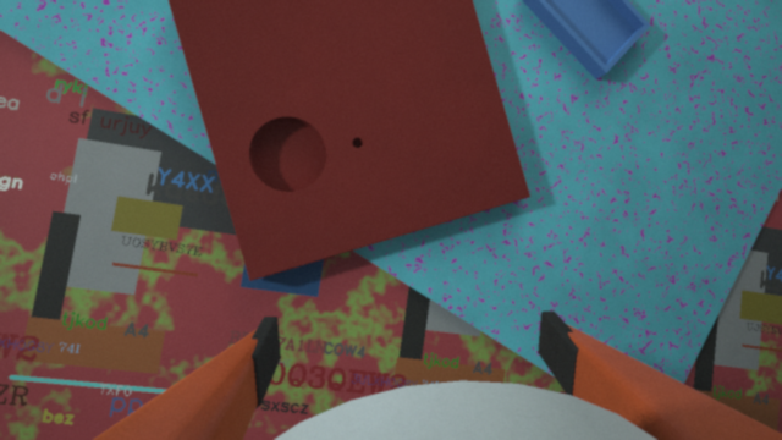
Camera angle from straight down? approx. 9 degrees
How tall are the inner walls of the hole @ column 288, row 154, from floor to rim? approx. 0.4 inches
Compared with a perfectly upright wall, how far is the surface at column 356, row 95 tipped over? approx. 90 degrees
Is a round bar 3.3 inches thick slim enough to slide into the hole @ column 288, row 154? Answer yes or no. no
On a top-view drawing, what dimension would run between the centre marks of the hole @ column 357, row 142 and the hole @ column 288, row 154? approx. 1.6 inches
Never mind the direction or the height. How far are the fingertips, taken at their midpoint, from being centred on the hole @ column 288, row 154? approx. 3.9 inches
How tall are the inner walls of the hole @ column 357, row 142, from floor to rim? approx. 0.2 inches
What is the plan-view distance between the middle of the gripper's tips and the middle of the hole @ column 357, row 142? approx. 3.7 inches
